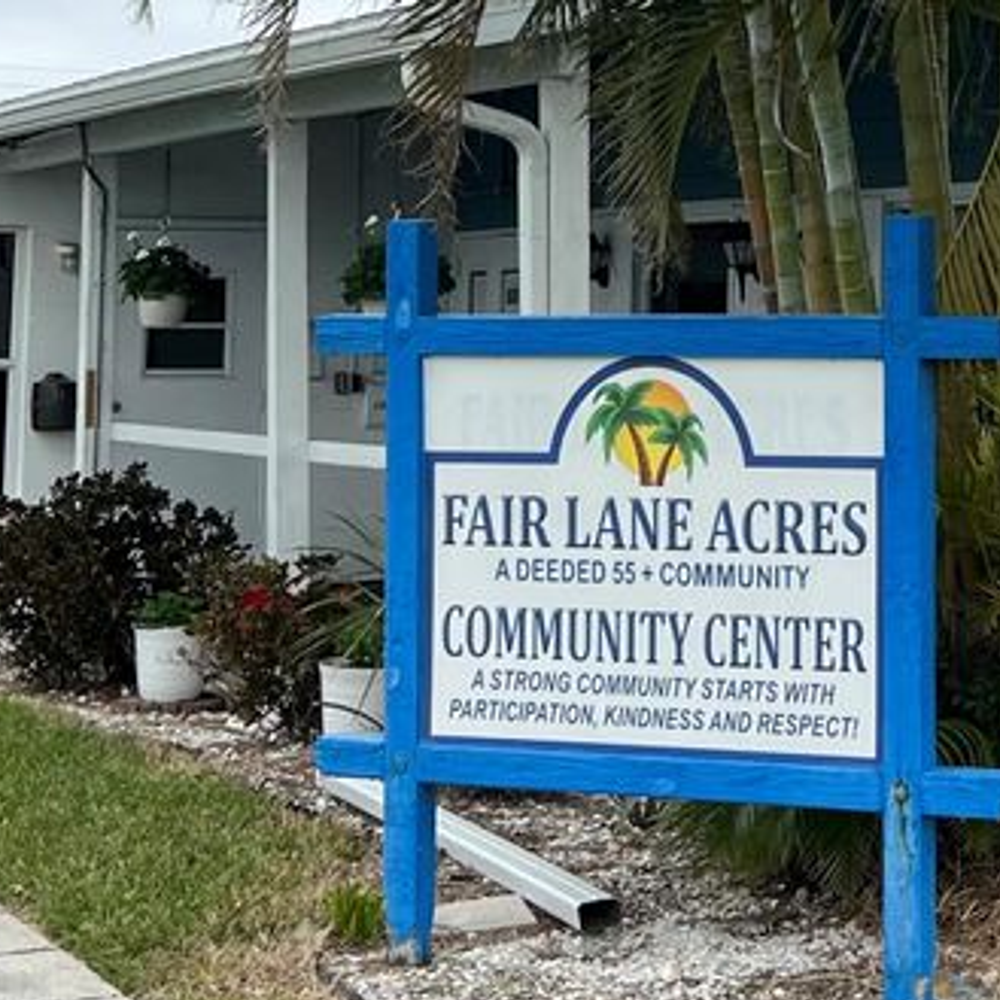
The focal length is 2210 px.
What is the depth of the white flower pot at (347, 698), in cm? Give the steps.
Endpoints: (340, 661), (340, 735)
Actual size ≈ 30.4 cm
Size in pixels = 735 - 661 = 74 px
Distance = focal length × actual size / size in pixels = 2210 × 30.4 / 74 = 907.9 cm
